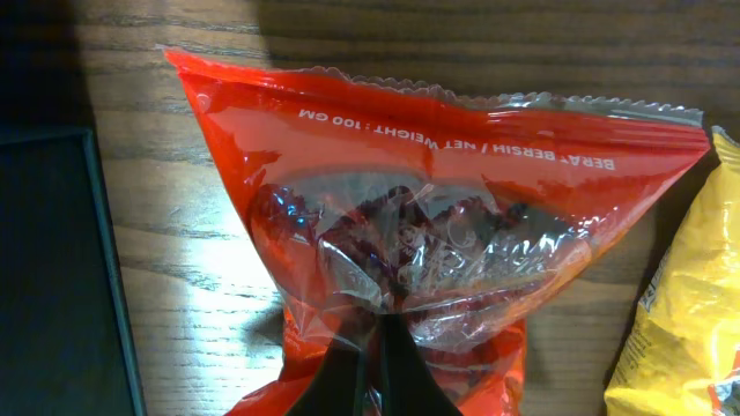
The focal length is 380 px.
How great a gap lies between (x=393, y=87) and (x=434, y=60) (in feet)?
0.044

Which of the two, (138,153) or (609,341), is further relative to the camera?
(609,341)

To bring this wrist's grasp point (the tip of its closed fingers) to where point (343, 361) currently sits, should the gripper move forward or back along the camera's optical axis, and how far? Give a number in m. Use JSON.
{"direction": "back", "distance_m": 0.024}

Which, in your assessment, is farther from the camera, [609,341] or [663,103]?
[609,341]

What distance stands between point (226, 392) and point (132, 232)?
0.069m

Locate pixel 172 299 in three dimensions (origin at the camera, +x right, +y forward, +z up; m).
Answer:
(-0.067, 0.130, -0.033)

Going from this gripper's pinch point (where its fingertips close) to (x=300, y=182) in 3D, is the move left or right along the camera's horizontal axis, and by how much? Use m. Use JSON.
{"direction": "left", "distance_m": 0.017}

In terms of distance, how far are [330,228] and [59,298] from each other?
0.080m

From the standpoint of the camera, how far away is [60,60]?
106mm

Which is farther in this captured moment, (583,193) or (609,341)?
(609,341)

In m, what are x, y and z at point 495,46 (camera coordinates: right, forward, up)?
(0.036, 0.105, 0.045)

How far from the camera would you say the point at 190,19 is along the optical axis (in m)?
0.103

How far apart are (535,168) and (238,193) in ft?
0.264

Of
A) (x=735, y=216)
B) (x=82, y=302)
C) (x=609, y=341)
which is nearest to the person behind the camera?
(x=735, y=216)

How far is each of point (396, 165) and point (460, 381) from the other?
6.4 centimetres

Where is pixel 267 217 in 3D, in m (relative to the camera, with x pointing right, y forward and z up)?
(-0.026, 0.099, -0.003)

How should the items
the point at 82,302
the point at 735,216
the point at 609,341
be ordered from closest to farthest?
the point at 735,216 < the point at 82,302 < the point at 609,341

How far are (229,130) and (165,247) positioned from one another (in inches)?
2.03

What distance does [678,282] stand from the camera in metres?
0.106

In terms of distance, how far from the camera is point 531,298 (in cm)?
10.4

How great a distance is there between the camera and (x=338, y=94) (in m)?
0.104

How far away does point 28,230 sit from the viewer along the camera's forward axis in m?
0.094

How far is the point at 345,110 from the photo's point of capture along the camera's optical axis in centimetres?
10.2

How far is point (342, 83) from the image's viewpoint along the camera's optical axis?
0.347 ft

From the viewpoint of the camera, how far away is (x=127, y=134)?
11.3cm

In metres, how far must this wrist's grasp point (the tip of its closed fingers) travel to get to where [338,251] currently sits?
0.024

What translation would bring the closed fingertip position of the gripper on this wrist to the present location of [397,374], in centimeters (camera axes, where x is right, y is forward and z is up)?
(0.5, -3.2, 0.6)
